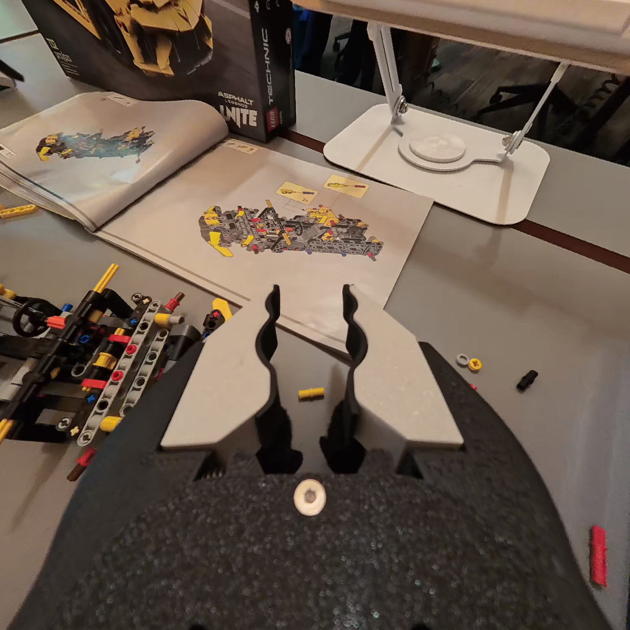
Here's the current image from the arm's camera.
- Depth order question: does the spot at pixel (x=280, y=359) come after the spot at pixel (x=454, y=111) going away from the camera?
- no
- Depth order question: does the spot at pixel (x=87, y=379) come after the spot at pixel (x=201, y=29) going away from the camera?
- no
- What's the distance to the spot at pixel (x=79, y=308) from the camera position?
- ~0.154 meters
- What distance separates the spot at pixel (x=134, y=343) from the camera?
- ~0.163 meters
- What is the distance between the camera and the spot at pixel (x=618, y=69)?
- ~0.145 meters
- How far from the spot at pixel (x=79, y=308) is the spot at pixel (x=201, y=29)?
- ~0.298 meters
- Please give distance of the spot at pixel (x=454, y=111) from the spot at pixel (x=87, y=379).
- ~2.326 meters
